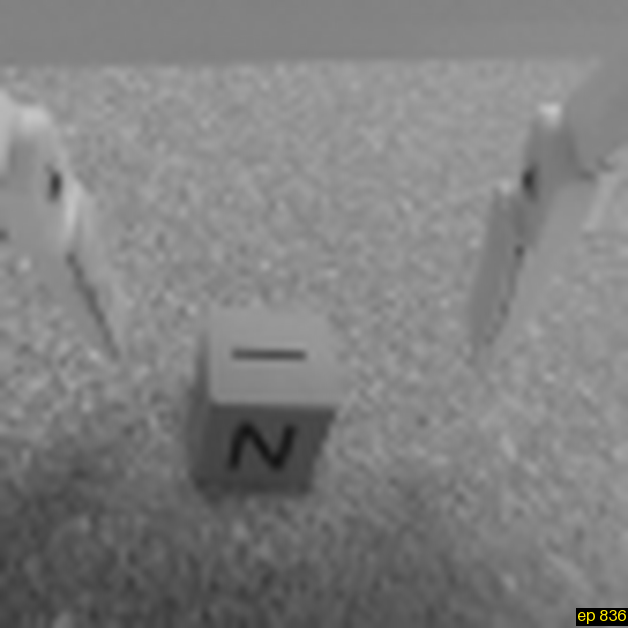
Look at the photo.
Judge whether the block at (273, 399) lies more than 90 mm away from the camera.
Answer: yes
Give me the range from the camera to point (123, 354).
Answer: 243 mm
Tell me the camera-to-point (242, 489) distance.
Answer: 220 mm
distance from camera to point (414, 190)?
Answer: 338 mm
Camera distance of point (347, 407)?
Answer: 249 mm
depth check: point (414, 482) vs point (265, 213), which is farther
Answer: point (265, 213)
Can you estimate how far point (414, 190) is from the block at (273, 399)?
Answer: 167 mm
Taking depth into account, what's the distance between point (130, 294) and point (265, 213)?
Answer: 69 mm
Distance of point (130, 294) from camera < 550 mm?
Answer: yes
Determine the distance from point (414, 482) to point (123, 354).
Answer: 97 mm
